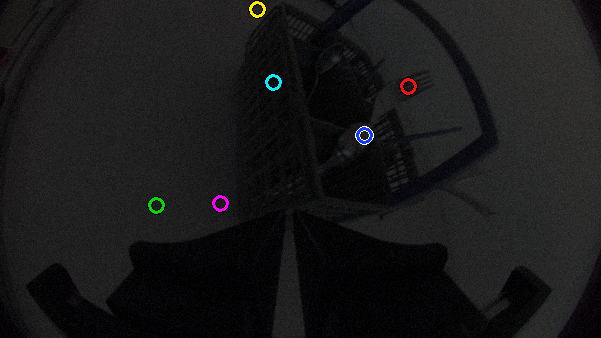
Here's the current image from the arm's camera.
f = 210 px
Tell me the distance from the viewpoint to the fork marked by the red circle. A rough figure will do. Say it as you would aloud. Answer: One hundred fifty-three millimetres
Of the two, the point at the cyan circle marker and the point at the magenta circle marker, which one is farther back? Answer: The point at the magenta circle marker
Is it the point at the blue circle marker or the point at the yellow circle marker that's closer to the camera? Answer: The point at the blue circle marker
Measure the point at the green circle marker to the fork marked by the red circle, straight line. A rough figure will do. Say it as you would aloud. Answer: Two hundred thirty-eight millimetres
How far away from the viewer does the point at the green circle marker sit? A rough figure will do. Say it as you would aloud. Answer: One hundred fifty-five millimetres
